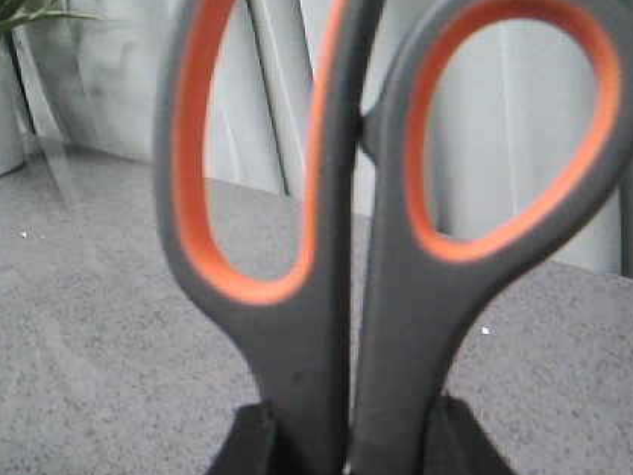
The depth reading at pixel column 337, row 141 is 10.7cm.
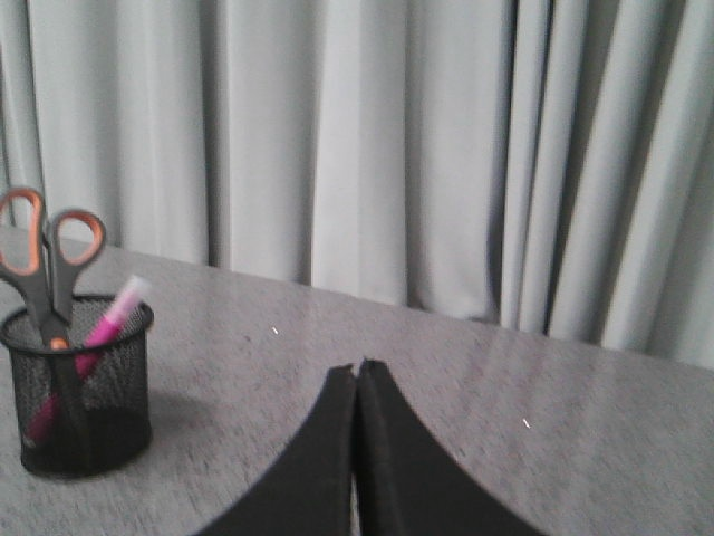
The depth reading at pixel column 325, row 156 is 67.2cm.
